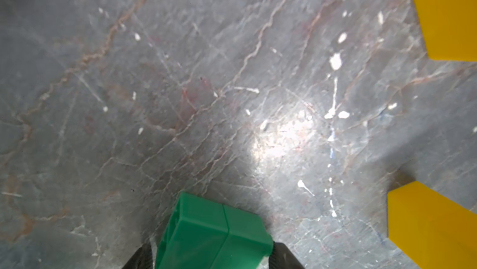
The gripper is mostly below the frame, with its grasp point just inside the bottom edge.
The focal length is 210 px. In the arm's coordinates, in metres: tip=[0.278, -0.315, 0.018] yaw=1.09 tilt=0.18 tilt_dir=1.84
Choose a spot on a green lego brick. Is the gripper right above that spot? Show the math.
Green lego brick: pixel (211, 246)
Where the gripper would land: (212, 258)
Error right in the image ≈ -0.002 m
Error up in the image ≈ 0.021 m
Image right, in the arm's axes = (cos(yaw), sin(yaw)) = (cos(1.09), sin(1.09)) = (0.462, 0.887)
Image up, in the arm's axes = (-sin(yaw), cos(yaw)) = (-0.887, 0.462)
Move = error right × image right + error up × image up = -0.002 × (0.462, 0.887) + 0.021 × (-0.887, 0.462) = (-0.020, 0.008) m
Goal = tip + move = (0.278, -0.315) + (-0.020, 0.008) = (0.258, -0.307) m
Length of the move = √((-0.020)² + 0.008²) = 0.022 m
Lined up (within 0.02 m)? 0.022 ≥ 0.02, so no
